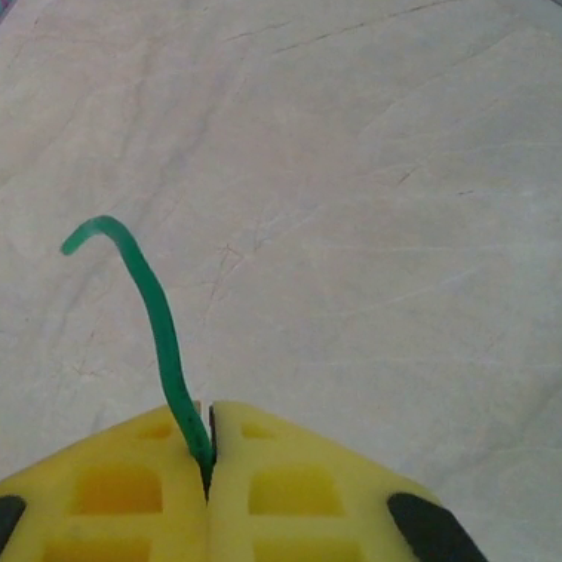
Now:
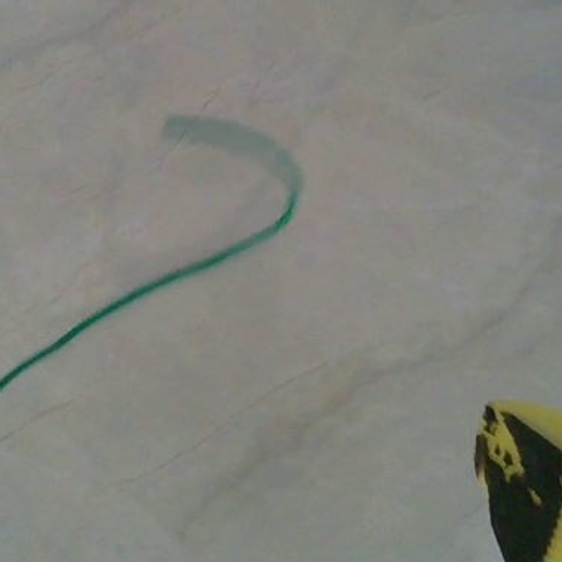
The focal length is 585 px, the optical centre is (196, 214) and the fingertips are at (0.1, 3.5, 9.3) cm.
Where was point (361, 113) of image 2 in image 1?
[347, 218]
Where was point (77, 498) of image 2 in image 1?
out of view
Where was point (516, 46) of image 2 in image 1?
[472, 97]
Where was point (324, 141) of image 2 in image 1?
[323, 256]
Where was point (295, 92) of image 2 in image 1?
[289, 222]
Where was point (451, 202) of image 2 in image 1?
[460, 273]
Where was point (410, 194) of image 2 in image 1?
[416, 279]
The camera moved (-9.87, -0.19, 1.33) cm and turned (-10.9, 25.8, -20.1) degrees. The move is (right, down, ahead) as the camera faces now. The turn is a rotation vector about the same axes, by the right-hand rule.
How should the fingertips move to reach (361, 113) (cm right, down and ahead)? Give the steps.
Same point in image 1: (347, 218)
Lens distortion: small
With the camera's turn undone = (347, 218) rotated by (10.9, -25.8, 20.1) degrees = (93, 112)
Shift in x = 93 - 361 = -268 px
Pixels from centre = 93 - 196 = -103 px
Depth = (focal length · move right - pixels from centre · move ahead) / shift = (585 · (-9.87) - (-103) · 1.33) / (-268) = (-5773.95 - (-136.99)) / (-268) = -5636.96 / (-268) = 21.0 cm
Right of the camera = (x - centre x) · depth / focal length = (361 - 196) · 21.0 / 585 = 5.9 cm
Down from the camera = (y - centre y) · depth / focal length = (113 - 214) · 21.0 / 585 = -3.6 cm
From the fingertips = (right, down, depth) - fingertips = (5.9, -3.6, 21.0) - (0.1, 3.5, 9.3) = (5.8, -7.1, 11.7) cm
Between the fingers? no
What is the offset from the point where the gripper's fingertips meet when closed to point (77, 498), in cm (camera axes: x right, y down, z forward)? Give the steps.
Same point in image 1: out of view, so can't triangulate
Depth by eye ≈ 20.0 cm
Right of the camera = (x - centre x) · depth / focal length = (77 - 196) · 20.0 / 585 = -4.1 cm
Down from the camera = (y - centre y) · depth / focal length = (498 - 214) · 20.0 / 585 = 9.7 cm
From the fingertips = (right, down, depth) - fingertips = (-4.1, 9.7, 20.0) - (0.1, 3.5, 9.3) = (-4.2, 6.2, 10.7) cm
Between the fingers? no
